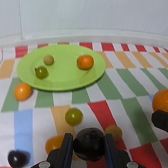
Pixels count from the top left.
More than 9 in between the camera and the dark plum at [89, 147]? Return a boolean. False
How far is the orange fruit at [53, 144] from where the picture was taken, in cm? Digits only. 17.7
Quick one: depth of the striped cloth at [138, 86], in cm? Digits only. 33.0
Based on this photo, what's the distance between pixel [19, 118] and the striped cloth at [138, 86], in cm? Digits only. 26.4
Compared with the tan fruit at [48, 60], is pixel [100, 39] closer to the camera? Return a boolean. False
